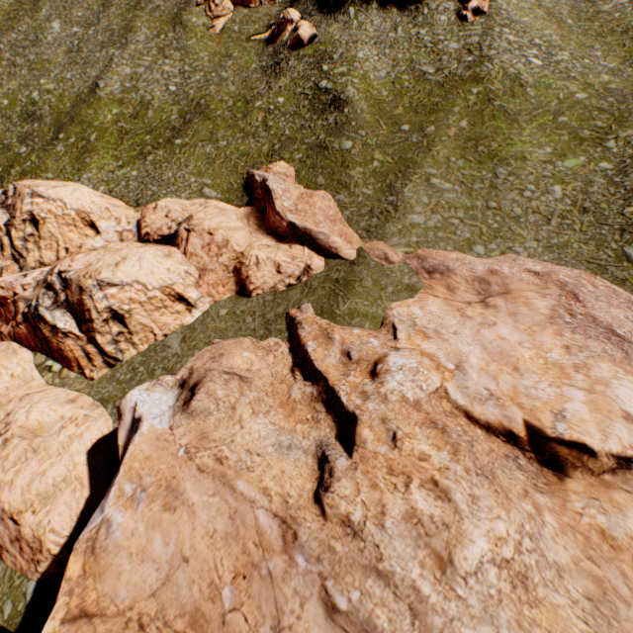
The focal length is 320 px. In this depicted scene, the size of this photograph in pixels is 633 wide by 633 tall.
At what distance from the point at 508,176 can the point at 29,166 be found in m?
61.7

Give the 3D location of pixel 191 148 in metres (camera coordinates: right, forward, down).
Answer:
(-16.02, 40.53, -21.47)

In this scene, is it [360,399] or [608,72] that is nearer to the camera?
[360,399]

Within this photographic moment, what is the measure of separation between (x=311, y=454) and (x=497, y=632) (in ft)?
30.3

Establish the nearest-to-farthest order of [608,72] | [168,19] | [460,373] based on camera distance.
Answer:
[460,373], [608,72], [168,19]

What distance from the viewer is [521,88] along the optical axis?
34.3 m

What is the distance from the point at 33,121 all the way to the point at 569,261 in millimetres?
74876

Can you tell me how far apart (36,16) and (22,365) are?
74.9 m

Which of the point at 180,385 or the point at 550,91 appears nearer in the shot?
the point at 180,385

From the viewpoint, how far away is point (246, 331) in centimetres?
2597

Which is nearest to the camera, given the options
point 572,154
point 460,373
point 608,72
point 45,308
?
point 460,373

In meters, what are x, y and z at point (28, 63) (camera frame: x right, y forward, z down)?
(-51.33, 56.34, -44.99)

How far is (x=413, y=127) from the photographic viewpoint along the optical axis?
34094mm

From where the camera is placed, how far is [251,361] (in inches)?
870

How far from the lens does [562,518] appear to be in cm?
1350

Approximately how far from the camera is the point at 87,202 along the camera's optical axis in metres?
33.8

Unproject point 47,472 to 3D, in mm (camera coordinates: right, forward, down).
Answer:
(-17857, 21047, 10359)

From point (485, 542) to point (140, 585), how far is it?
1421cm

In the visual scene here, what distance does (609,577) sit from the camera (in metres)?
12.4

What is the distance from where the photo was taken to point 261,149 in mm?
38906

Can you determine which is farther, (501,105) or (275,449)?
(501,105)

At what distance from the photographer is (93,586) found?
1355cm

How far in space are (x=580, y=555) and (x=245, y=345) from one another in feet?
68.2
